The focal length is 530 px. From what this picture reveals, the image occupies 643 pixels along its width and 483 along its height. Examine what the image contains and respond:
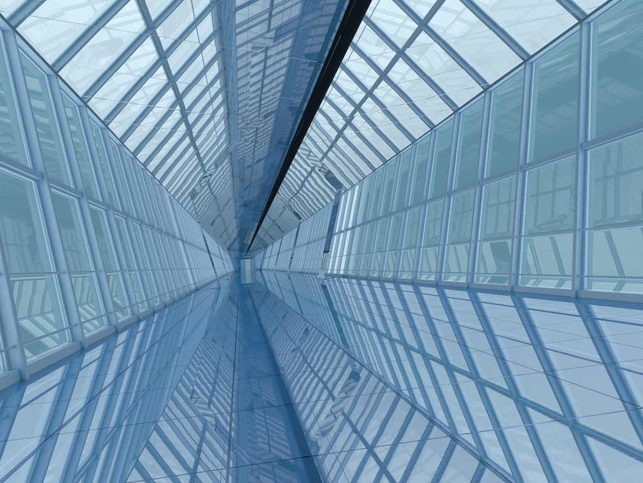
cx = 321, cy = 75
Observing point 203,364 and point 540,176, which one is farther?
point 540,176

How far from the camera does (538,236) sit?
1360 inches

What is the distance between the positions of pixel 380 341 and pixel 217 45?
443 centimetres

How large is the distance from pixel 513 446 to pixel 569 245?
3842 centimetres

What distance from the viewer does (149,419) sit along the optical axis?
319cm

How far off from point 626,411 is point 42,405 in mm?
3746

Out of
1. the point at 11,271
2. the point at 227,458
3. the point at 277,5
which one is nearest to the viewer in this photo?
the point at 227,458

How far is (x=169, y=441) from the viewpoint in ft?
8.94

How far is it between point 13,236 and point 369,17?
24634 mm

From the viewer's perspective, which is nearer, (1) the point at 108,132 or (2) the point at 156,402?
(2) the point at 156,402

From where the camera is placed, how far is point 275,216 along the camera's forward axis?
33.9 metres

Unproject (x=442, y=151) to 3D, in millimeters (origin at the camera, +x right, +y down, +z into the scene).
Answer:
(8069, 5086, 35491)

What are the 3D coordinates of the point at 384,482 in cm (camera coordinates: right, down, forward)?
(24, 154, 202)

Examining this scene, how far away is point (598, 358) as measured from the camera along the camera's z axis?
378cm

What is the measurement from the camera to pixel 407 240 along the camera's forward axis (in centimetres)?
3124

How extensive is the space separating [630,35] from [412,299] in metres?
46.6

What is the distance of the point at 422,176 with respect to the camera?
112 ft

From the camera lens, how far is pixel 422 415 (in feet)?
9.20

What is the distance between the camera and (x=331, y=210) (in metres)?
35.4

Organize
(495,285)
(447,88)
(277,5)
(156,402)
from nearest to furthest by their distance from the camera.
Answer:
1. (156,402)
2. (277,5)
3. (495,285)
4. (447,88)

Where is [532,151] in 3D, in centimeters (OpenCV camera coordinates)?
(1517, 544, 3828)

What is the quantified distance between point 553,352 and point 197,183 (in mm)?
18748
